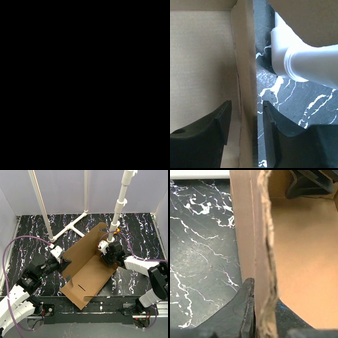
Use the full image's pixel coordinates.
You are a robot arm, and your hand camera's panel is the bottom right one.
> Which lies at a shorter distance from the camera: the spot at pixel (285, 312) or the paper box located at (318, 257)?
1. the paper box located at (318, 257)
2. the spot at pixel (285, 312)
2
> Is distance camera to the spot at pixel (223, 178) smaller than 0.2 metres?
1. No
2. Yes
1
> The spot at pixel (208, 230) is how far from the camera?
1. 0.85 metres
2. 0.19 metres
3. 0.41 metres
3
